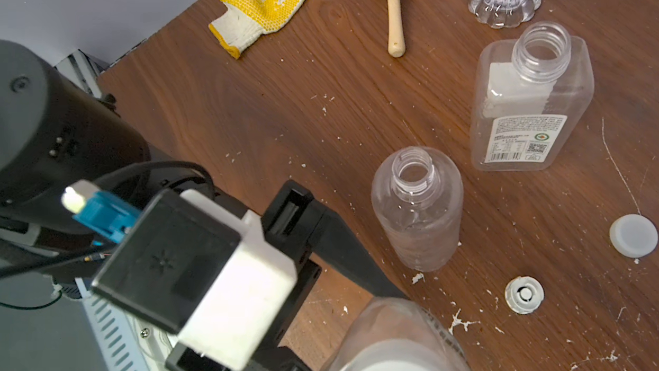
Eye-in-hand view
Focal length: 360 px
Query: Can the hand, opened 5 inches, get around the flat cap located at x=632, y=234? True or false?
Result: True.
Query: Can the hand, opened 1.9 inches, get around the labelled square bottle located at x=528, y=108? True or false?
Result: False.
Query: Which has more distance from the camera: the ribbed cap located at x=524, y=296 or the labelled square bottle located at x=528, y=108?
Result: The ribbed cap.
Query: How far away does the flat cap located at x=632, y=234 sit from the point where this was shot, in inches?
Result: 14.4 inches.
